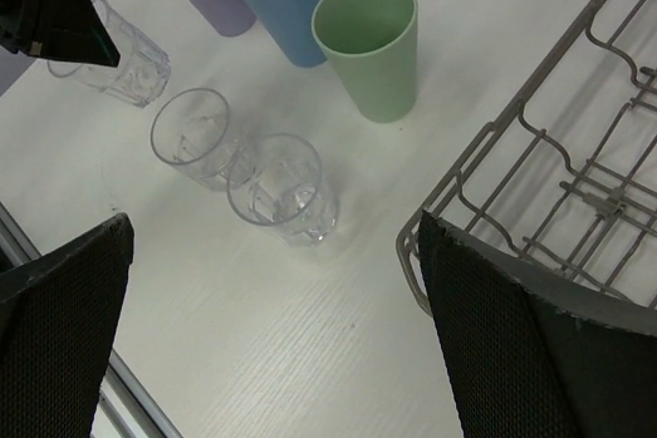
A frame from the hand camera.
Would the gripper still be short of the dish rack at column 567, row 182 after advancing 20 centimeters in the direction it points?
No
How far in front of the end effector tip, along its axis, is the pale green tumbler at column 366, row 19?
30.6 centimeters
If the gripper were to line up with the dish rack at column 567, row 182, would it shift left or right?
Right
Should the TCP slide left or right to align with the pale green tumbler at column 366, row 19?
Right
